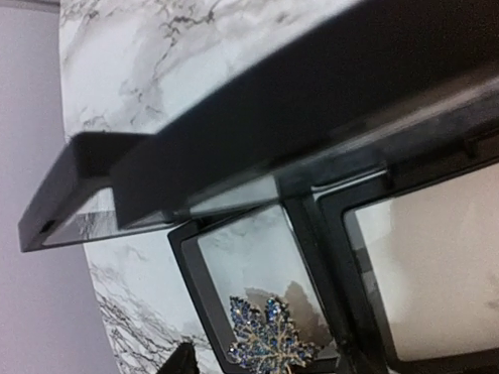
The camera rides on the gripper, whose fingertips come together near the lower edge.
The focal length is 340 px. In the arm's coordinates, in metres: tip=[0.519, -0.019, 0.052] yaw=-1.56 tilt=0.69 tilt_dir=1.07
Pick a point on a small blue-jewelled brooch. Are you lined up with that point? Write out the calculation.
Small blue-jewelled brooch: at (267, 348)
Where the gripper would land if it went straight down: (295, 337)
Gap right in the image ≈ -0.011 m
Gap up in the image ≈ -0.008 m
Image right, in the arm's axes = (cos(yaw), sin(yaw)) = (cos(-1.56), sin(-1.56)) = (0.011, -1.000)
Image up, in the arm's axes = (-sin(yaw), cos(yaw)) = (1.000, 0.011)
Move = gap right · image right + gap up · image up = -0.011 · (0.011, -1.000) + (-0.008) · (1.000, 0.011) = (-0.008, 0.011) m
New position = tip + move = (0.519, -0.019) + (-0.008, 0.011) = (0.511, -0.008) m
Length of the move = √((-0.008)² + 0.011²) = 0.014 m
Lined up (within 0.02 m)? 0.014 < 0.02, so yes
